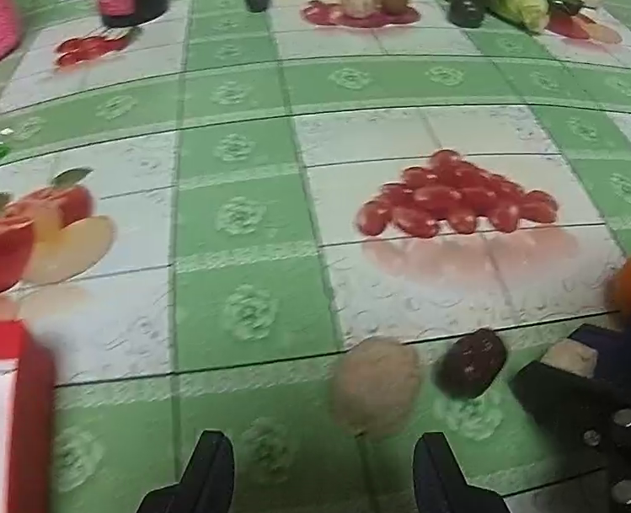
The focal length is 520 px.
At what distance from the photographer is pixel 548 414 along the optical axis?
0.147 m

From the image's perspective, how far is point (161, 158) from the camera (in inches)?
9.65

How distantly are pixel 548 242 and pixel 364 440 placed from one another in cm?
11.9

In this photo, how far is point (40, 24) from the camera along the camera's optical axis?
0.386 metres

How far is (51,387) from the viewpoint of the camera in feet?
0.534

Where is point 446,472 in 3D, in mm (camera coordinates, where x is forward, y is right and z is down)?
(96, 27, 43)

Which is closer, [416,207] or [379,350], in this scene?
[379,350]

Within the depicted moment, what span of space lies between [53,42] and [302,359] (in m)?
0.342

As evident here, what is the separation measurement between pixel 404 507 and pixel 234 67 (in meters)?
0.260

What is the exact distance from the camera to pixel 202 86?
0.944 ft

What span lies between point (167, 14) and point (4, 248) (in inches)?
9.64

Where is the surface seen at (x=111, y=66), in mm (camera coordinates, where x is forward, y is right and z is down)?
(313, -135, -130)

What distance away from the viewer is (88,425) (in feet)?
0.516

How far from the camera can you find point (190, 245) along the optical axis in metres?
0.206

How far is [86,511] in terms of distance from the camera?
5.41 inches

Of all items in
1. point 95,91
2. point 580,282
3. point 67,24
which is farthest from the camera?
point 67,24

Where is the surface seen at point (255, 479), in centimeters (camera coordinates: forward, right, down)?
(14.6, -1.8, 6.7)

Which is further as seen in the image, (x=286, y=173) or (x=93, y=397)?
(x=286, y=173)

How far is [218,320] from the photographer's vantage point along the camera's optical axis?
7.23 inches

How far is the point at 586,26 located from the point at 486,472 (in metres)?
0.400

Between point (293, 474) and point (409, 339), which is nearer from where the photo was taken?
point (293, 474)

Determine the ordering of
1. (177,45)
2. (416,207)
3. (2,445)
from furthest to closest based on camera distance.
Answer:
(177,45) → (416,207) → (2,445)

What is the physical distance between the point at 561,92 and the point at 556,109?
25 millimetres
